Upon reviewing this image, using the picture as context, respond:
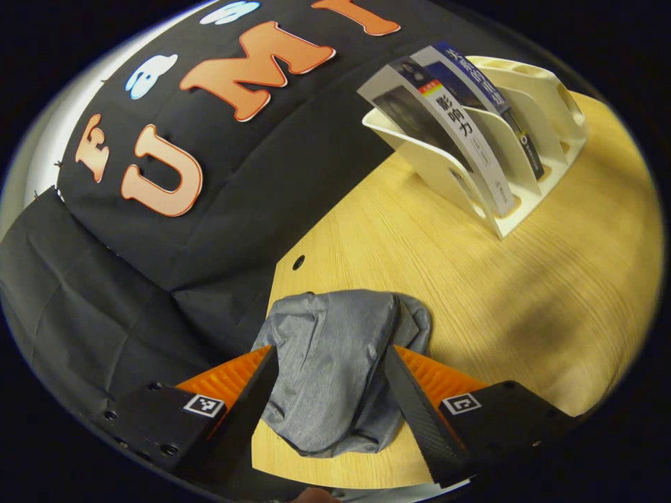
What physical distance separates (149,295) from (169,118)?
0.813m

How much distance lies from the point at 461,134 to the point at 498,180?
2.96 inches

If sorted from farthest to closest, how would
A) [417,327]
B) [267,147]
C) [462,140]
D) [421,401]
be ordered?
[267,147] → [417,327] → [462,140] → [421,401]

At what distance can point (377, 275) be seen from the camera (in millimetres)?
392

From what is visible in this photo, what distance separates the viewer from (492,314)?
7.98 inches

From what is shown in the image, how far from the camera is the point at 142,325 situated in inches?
23.15

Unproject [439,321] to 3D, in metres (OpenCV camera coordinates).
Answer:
(0.134, 0.100, 0.252)

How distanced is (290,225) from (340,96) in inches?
20.44

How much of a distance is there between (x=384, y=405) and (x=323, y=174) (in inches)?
26.99

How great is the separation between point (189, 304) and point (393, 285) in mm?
938

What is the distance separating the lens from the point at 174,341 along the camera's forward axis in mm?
659

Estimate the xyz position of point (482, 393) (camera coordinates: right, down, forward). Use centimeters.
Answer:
(6.5, 6.9, 6.2)

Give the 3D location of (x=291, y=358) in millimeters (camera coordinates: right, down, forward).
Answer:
(-73, 203, 332)

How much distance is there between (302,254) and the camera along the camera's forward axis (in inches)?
28.01

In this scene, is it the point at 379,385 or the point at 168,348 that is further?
the point at 168,348

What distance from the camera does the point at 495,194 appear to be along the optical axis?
200 millimetres

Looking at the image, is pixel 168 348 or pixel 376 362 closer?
pixel 376 362

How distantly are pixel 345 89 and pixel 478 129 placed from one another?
0.516m

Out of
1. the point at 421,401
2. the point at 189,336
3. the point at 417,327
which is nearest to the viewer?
the point at 421,401

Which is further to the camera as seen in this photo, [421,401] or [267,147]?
[267,147]

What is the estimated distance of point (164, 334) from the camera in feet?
2.108

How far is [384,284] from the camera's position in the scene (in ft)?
1.200

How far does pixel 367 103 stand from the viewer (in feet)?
1.731
